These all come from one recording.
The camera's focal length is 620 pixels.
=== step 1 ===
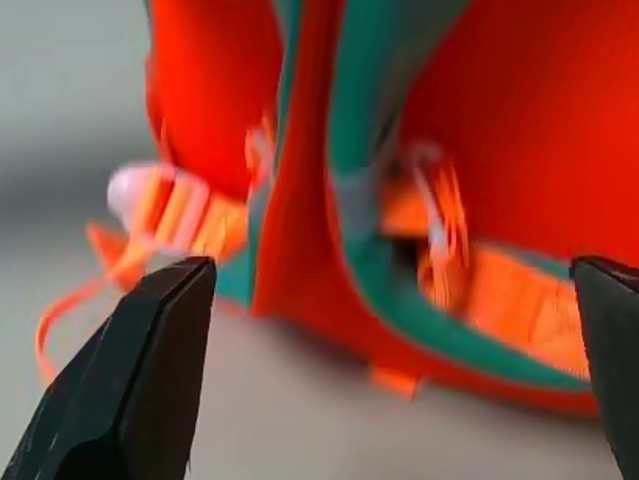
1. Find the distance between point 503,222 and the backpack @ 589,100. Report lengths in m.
0.044 metres.
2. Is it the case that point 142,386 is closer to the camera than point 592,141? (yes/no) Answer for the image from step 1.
Yes.
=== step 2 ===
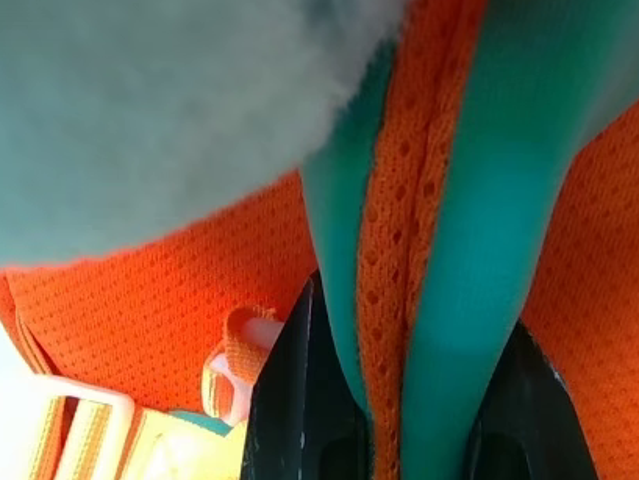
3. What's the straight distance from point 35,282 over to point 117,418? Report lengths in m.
0.038 metres.
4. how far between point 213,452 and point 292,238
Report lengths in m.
0.056 metres.
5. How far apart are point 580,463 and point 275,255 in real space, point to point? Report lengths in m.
0.075 metres.
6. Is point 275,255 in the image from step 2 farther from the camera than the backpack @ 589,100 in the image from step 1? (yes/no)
No.
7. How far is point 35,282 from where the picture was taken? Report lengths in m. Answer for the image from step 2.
0.147 metres.
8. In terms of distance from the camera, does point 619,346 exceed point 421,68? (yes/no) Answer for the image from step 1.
No.
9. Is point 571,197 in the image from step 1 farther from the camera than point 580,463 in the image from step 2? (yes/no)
Yes.
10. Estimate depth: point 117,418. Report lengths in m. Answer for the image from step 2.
0.149 metres.
